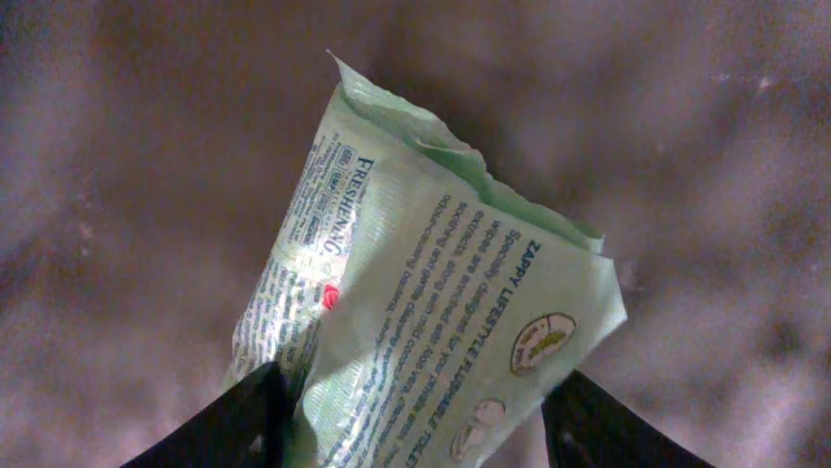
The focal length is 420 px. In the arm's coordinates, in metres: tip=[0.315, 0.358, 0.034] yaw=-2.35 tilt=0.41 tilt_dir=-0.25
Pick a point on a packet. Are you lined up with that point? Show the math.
Packet: at (469, 278)
Spot straight below the gripper: (412, 383)
Gap right in the image ≈ 0.015 m
Gap up in the image ≈ 0.029 m
Image right, in the arm's axes = (cos(yaw), sin(yaw)) = (cos(-2.35), sin(-2.35)) = (-0.703, -0.711)
Image up, in the arm's axes = (-sin(yaw), cos(yaw)) = (0.711, -0.703)
Move = gap right · image right + gap up · image up = 0.015 · (-0.703, -0.711) + 0.029 · (0.711, -0.703) = (0.010, -0.031) m
New position = tip + move = (0.315, 0.358) + (0.010, -0.031) = (0.325, 0.327) m
Distance to move = √(0.010² + (-0.031)²) = 0.033 m
Lined up (within 0.02 m)? 0.033 ≥ 0.02, so no
